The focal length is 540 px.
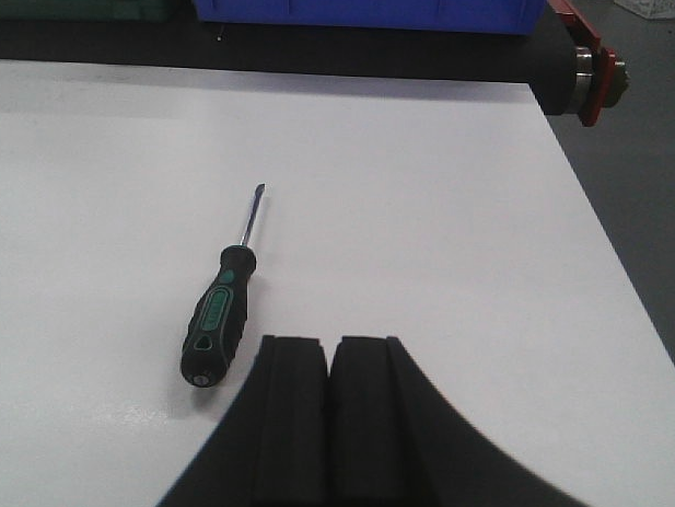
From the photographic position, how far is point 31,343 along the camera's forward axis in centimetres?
33.7

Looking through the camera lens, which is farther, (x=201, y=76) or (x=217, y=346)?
(x=201, y=76)

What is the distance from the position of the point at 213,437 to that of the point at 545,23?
2.586 ft

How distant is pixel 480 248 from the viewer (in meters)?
0.419

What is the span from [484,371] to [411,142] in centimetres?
29.0

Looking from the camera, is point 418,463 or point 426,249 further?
point 426,249

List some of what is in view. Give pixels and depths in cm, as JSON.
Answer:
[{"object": "table", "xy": [421, 207], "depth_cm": 46.1}, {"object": "green-handled screwdriver", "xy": [216, 318], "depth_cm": 31.6}]

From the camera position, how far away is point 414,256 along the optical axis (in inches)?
16.10

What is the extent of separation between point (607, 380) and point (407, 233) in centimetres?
17.3

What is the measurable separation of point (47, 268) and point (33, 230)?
0.177ft

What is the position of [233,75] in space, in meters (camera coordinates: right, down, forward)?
(-0.132, -0.227, 0.682)

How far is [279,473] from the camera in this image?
0.075 m

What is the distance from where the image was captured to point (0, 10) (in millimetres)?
711

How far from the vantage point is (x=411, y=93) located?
0.645 meters

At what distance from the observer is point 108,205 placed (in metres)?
0.454

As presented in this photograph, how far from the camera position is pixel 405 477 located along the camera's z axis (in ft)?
0.260

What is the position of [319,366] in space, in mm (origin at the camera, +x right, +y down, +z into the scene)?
(-3, 21, 101)

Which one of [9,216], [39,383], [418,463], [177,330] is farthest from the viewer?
[9,216]
